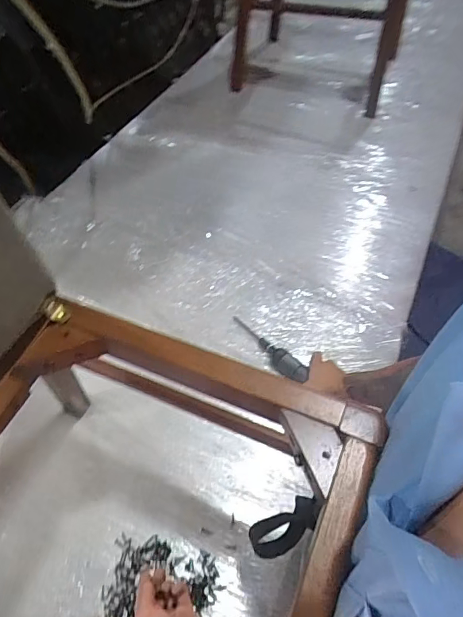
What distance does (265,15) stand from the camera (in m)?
1.457

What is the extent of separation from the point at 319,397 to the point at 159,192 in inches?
38.38

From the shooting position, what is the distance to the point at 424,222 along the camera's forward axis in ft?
3.902

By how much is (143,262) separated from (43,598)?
667mm

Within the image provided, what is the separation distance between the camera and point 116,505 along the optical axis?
738 mm

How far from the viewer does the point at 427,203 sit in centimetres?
122.3

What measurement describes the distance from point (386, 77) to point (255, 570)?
150.1 cm

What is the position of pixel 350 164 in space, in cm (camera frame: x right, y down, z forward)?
(35.0, -42.3, 131.4)

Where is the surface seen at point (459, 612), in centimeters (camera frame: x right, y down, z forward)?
(9.4, 12.5, 18.3)

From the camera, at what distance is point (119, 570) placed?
686 millimetres

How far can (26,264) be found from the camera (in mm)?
419

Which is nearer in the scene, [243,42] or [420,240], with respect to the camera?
[420,240]

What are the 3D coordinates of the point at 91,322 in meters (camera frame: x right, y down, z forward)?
(-0.147, 0.015, 0.471)

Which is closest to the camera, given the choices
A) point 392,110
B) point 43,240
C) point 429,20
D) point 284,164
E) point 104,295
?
point 104,295

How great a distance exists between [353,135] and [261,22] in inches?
20.18

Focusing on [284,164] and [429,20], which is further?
[429,20]

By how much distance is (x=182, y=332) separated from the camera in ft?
3.072

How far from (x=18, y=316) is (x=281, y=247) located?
30.47 inches

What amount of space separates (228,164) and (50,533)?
101.8cm

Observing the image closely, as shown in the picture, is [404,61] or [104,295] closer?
[104,295]

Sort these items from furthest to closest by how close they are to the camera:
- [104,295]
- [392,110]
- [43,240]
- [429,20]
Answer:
[429,20]
[392,110]
[43,240]
[104,295]

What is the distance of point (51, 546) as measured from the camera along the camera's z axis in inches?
27.95

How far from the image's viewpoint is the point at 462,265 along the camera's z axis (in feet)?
6.767
